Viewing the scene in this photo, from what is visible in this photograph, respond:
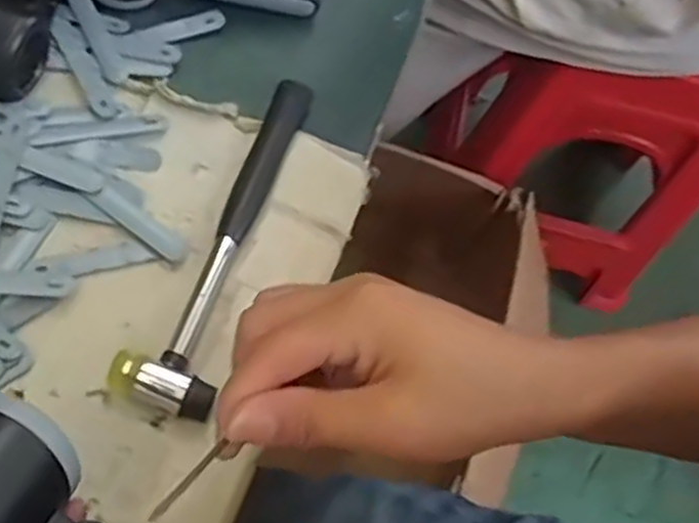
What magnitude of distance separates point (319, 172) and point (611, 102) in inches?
23.69

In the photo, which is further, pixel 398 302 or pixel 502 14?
pixel 502 14

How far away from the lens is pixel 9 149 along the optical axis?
0.44 m

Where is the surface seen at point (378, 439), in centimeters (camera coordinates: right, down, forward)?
(1.0, 6.9, 30.2)

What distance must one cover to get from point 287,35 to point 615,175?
1062mm

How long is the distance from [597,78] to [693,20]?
14.5cm

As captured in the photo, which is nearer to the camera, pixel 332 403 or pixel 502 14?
pixel 332 403

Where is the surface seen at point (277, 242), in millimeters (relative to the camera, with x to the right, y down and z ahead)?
(-46, -12, 476)

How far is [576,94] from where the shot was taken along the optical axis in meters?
1.00

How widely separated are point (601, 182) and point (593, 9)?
66.6cm

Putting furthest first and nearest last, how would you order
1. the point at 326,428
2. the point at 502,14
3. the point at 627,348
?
the point at 502,14 > the point at 627,348 > the point at 326,428

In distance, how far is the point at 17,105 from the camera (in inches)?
17.92

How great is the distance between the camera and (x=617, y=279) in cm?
126.2

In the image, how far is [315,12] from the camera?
1.801 ft

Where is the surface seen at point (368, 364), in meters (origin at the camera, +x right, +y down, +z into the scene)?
(0.006, 0.040, 0.303)

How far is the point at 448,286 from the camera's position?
4.178 feet

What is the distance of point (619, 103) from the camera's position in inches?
39.09

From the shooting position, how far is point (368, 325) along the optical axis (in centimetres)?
30.4

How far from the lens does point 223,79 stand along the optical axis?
525mm

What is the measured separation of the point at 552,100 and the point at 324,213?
0.62 meters

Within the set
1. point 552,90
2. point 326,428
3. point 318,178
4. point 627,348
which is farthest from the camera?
point 552,90

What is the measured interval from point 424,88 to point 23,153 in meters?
0.74
